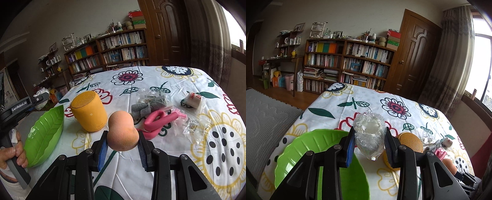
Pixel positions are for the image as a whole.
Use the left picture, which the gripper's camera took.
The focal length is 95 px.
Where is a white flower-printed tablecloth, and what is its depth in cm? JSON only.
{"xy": [176, 80], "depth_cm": 32.2}
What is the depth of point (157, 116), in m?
0.201
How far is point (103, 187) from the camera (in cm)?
12.1
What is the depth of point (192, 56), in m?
1.108
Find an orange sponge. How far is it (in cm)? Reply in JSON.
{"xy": [121, 132], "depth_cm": 9.7}
